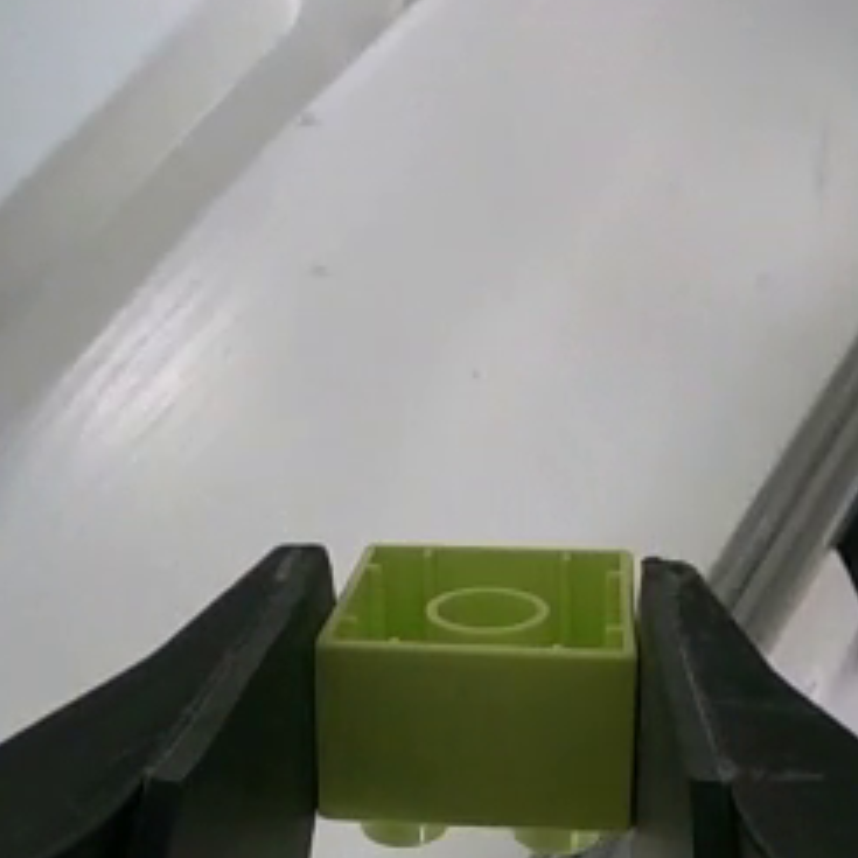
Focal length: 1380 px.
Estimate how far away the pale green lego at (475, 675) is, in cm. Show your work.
Physical size ≈ 2.8 cm
Endpoints: (472, 826), (479, 553)
Apparent size = √((479 - 472)² + (826 - 553)²) = 273 px
Depth = focal length · physical size / apparent size = 1380 · 2.8 / 273 = 14.2 cm
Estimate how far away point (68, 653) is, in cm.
31.0
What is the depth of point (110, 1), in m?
0.291
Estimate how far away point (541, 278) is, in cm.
40.3
